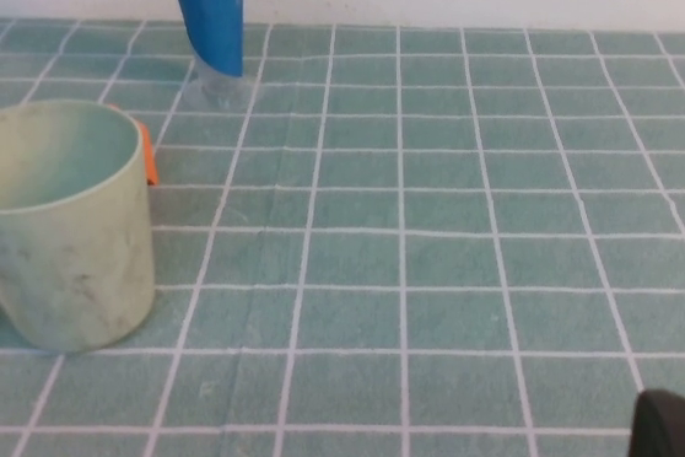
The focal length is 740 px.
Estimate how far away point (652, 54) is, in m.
0.544
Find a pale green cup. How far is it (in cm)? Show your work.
Position in the image: (77, 280)
Edges: (77, 101), (77, 350)
Apparent span = 350 - 101 = 249 px
Real span ~ 10.5 cm
Distance = focal length * real span / apparent span = 740 * 10.5 / 249 = 31.2 cm
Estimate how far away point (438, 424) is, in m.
0.293
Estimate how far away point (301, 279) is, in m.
0.356
